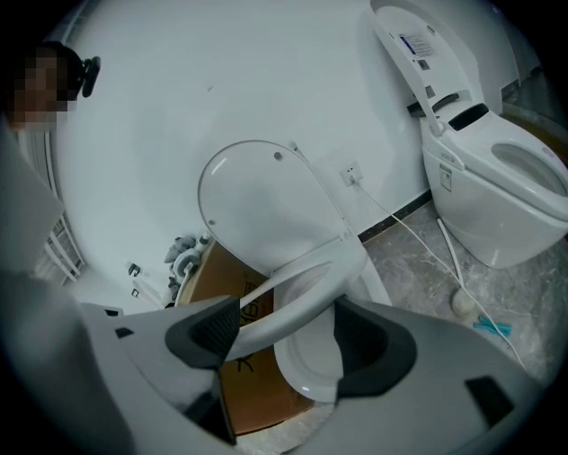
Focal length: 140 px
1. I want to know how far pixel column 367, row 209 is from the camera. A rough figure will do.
63 cm
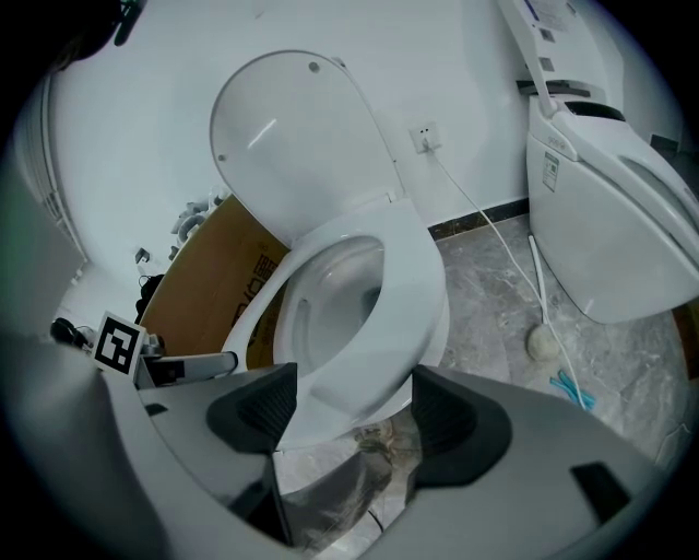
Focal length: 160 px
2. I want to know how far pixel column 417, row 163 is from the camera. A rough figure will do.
46 cm
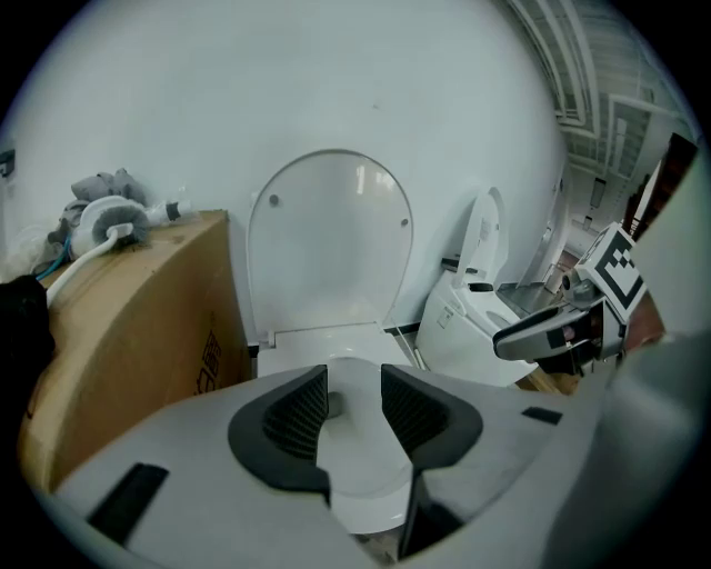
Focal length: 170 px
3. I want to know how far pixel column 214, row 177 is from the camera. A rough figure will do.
33 cm
